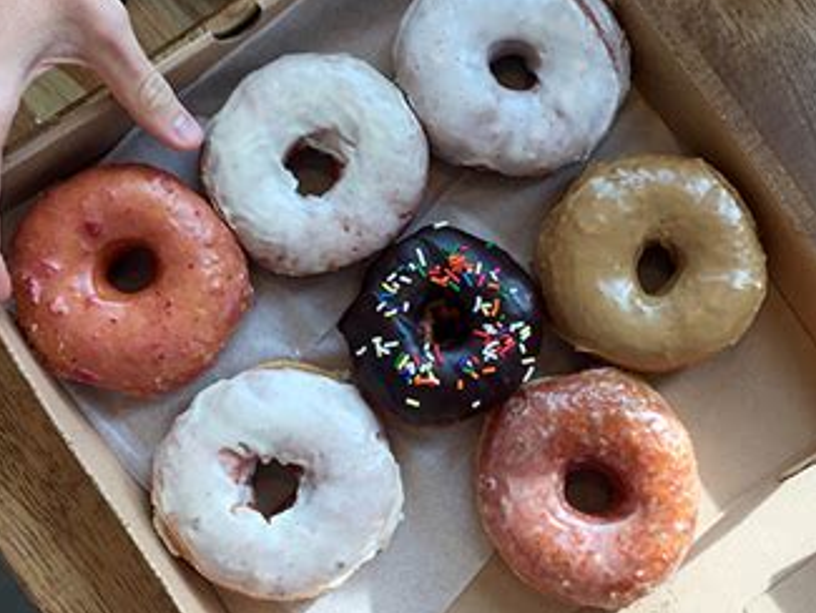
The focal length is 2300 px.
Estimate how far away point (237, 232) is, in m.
0.871
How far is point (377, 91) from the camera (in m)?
0.876
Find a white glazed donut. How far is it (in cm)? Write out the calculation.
Position in the image: (287, 438)
Opposite edges: (151, 491), (400, 478)
Span in the image = √((400 − 151)² + (491 − 478)²) = 249 px
Real span ≈ 9.2 cm
Depth = focal length × real span / span in the image = 2300 × 9.2 / 249 = 85.0 cm
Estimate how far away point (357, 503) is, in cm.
85.1
